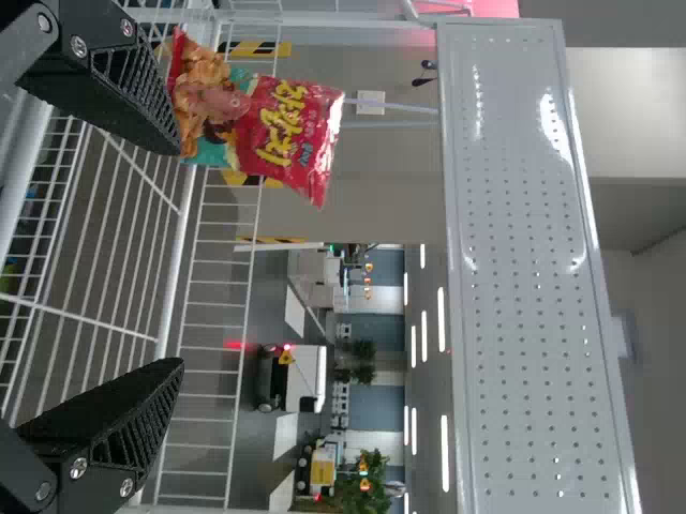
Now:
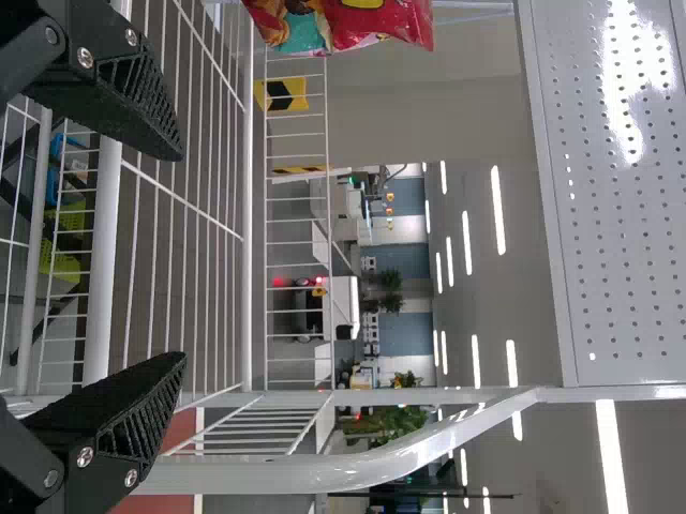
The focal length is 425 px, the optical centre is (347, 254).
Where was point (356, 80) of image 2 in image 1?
hidden
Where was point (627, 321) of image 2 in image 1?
[525, 456]
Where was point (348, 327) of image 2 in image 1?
[313, 399]
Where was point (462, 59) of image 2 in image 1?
[429, 154]
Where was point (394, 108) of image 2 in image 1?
[364, 193]
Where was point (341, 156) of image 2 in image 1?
[313, 231]
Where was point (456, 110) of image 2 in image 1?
[423, 199]
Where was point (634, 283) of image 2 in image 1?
[533, 411]
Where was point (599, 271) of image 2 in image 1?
[501, 400]
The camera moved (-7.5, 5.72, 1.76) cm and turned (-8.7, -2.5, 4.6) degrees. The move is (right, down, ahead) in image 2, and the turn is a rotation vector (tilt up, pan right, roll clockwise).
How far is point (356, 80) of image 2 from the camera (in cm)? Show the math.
In image 1: hidden, so can't triangulate
Depth ≈ 162.3 cm
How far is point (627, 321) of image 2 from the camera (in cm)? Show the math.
In image 1: (525, 456)
Lens distortion: small
With the camera's turn undone = (525, 456) rotated by (8.7, 2.5, -4.6) degrees = (549, 370)
Shift in x = 549 - 627 = -78 px
Pixels from centre = 549 - 347 = 202 px
Depth = (focal length · move right - pixels from centre · move ahead) / shift = (425 · (-7.5) - 202 · 1.76) / (-78) = (-3187.5 - 355.52) / (-78) = -3543.02 / (-78) = 45.4 cm
